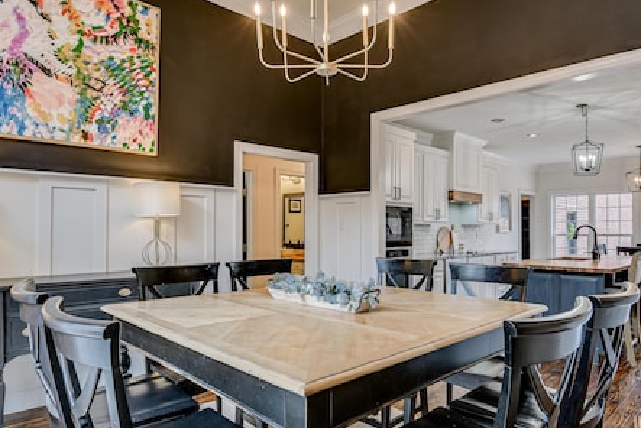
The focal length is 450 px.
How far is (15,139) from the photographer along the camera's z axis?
3.09m

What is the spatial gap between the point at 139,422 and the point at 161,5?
3340 millimetres

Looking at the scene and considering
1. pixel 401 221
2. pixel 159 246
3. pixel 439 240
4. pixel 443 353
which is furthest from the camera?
pixel 439 240

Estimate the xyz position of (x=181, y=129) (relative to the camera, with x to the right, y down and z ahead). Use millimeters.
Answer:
(-1172, -719, 3886)

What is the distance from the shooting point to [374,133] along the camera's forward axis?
4324 mm

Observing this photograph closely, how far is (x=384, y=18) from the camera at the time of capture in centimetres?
426

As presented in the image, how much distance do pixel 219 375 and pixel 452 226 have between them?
6.31 metres

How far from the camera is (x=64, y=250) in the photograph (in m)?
3.26

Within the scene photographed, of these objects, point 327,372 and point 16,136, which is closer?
point 327,372

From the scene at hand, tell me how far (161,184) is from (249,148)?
106 centimetres

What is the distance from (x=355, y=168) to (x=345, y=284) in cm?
261

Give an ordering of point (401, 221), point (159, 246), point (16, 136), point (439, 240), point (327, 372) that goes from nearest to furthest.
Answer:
point (327, 372) → point (16, 136) → point (159, 246) → point (401, 221) → point (439, 240)

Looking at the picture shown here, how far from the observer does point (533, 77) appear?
3165 mm

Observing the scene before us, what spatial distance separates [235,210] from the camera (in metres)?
4.19

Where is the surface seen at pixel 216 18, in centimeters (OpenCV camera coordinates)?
(-93, -177, 412)

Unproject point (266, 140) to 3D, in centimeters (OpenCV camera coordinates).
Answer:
(-52, -72, 445)

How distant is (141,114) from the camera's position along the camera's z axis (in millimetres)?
3636

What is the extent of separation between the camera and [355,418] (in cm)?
113

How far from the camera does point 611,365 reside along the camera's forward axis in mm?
1410

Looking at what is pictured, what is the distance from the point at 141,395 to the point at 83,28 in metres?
2.77

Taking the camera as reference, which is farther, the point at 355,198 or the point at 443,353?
the point at 355,198

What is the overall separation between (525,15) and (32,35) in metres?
3.47

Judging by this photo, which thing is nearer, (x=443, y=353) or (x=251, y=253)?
(x=443, y=353)
